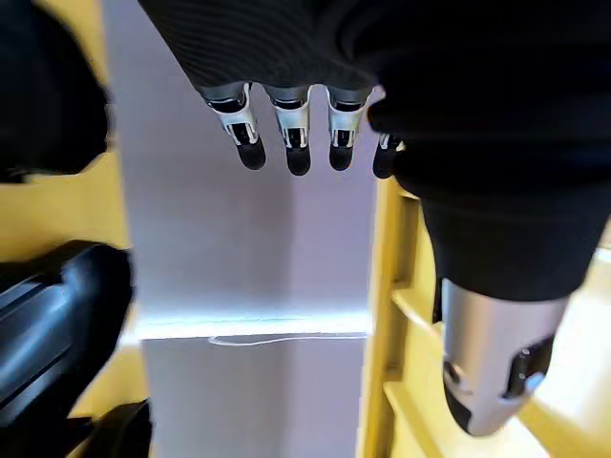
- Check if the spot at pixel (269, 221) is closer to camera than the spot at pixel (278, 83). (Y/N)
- N
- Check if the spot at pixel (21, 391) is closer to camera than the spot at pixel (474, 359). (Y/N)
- N
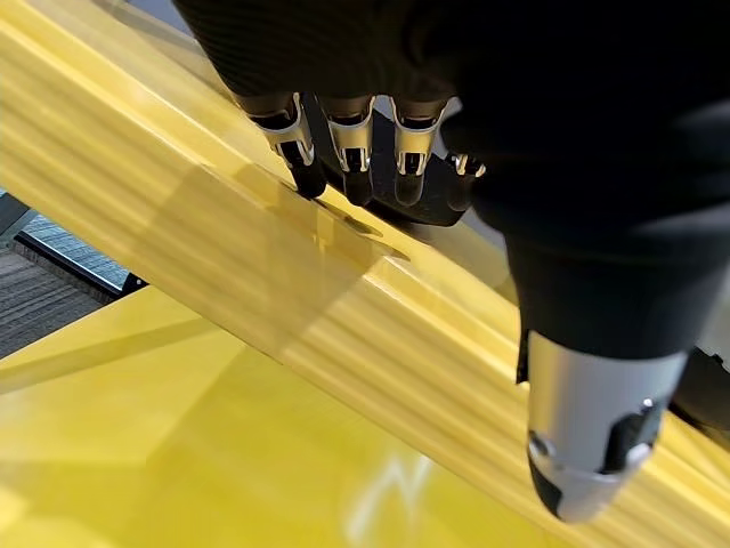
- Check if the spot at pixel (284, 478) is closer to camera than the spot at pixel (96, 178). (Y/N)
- N
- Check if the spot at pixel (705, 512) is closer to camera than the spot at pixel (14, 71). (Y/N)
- N
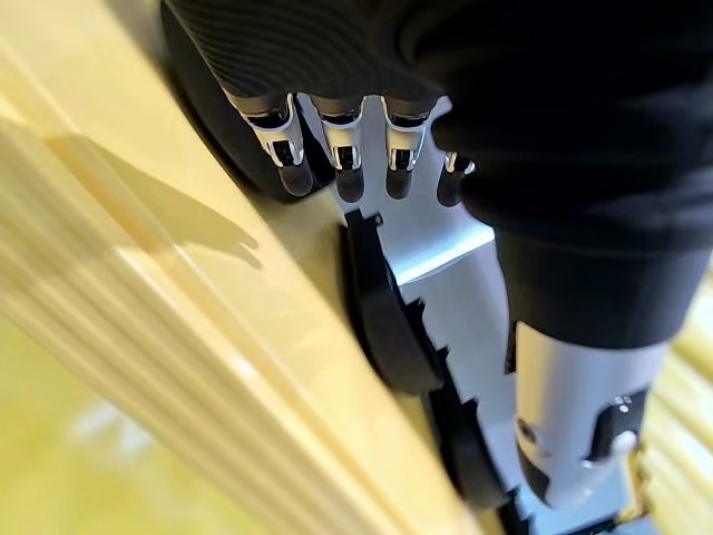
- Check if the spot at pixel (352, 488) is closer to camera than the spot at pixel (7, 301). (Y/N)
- N
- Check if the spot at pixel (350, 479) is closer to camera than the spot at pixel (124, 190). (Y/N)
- N
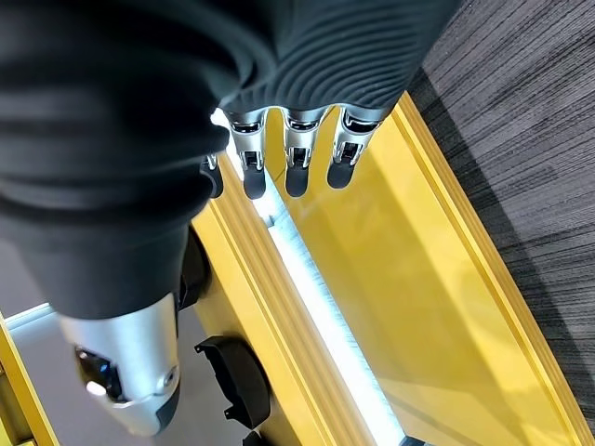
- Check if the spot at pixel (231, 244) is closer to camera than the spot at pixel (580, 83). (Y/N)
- Y
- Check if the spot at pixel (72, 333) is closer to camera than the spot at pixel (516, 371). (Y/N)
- Y
